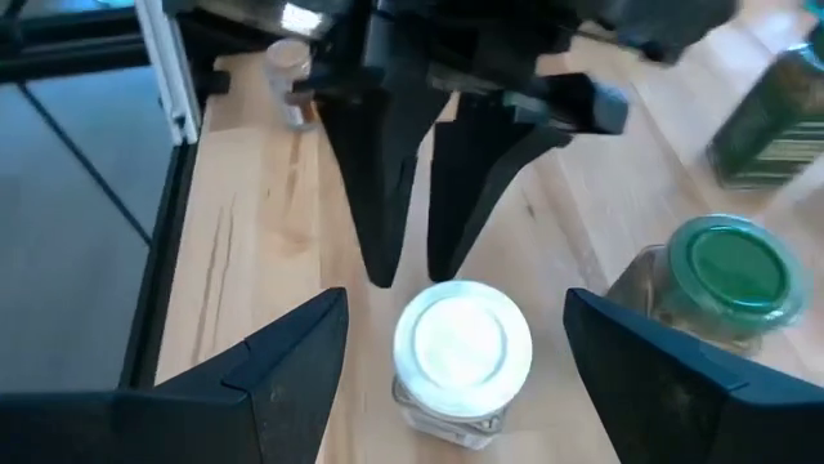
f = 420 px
How far is the white cap at pixel (461, 330) displaced sideways from the gripper fingers?
0.3 centimeters right
How far forward until the jaws are level with the white cap at pixel (461, 330)?
2.1 centimeters
The gripper needs to line up with the green-labelled jar at pixel (716, 282); what side-to-side move does that take?
a. 9.0 centimeters left
b. 9.0 centimeters right
b
camera view, up or down, to get the fingers pointed at the white cap at pixel (461, 330)
a. down
b. up
a
how far do the fingers have to go forward to get to the green-labelled jar at pixel (716, 282)
a. 1.4 centimeters
b. 3.0 centimeters
b
